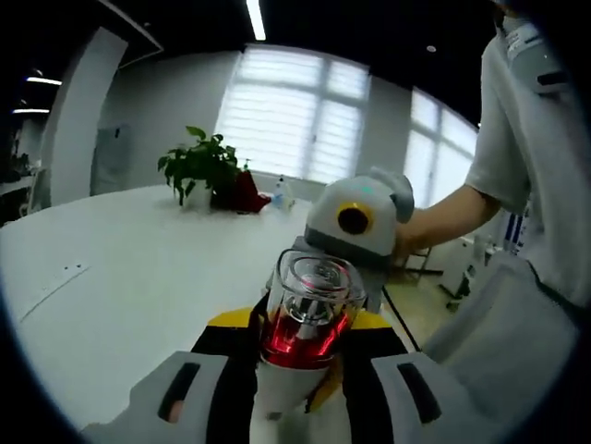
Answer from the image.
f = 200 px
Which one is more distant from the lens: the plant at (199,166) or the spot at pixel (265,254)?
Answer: The plant at (199,166).
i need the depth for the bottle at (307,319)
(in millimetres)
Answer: 74 millimetres.
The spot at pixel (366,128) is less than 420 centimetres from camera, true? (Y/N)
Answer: Y.
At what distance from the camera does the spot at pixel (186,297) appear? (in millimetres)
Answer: 257 millimetres.
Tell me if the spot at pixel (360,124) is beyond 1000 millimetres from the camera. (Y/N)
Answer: Y.
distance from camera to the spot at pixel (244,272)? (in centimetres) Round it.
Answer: 38 centimetres.
